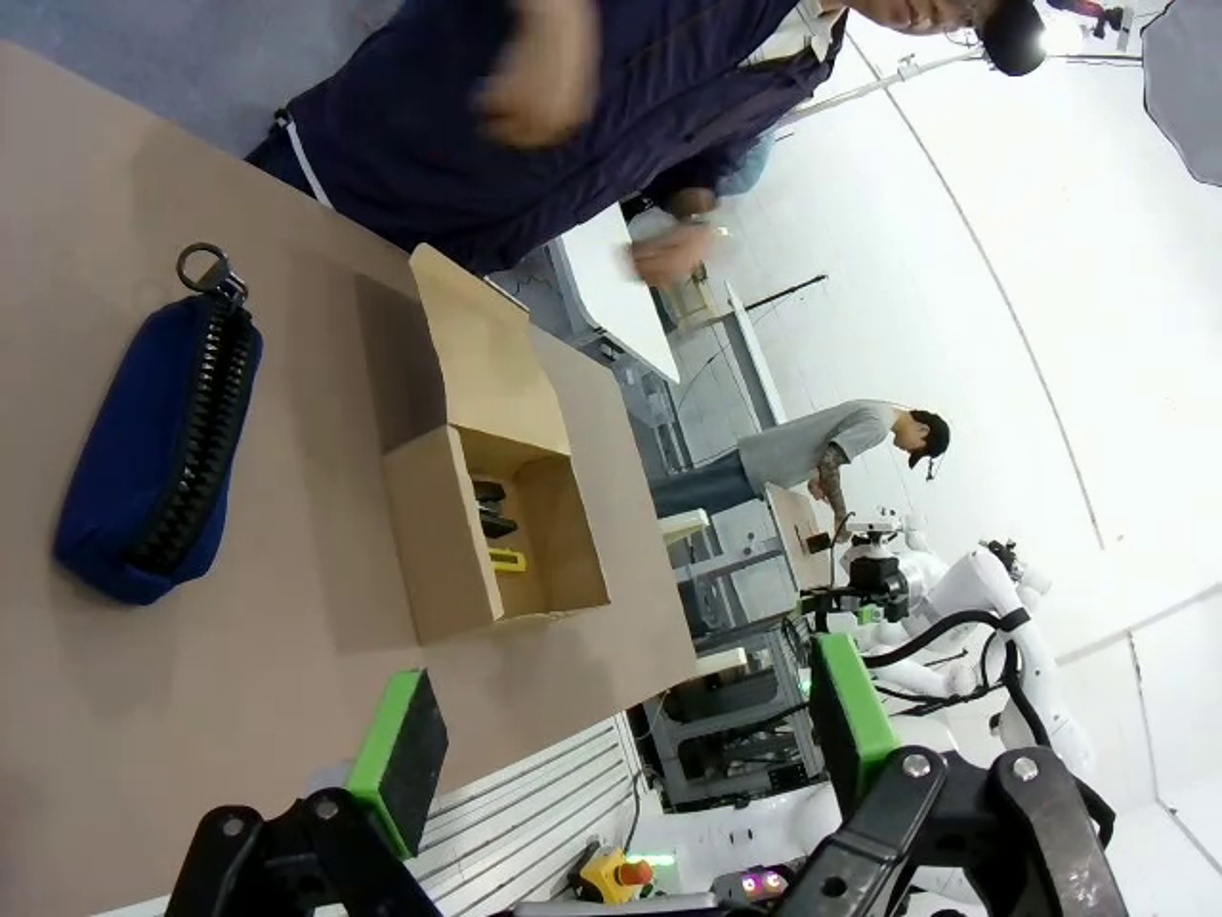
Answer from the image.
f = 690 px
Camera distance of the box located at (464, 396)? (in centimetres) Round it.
around 64 centimetres

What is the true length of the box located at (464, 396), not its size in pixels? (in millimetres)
around 407 millimetres

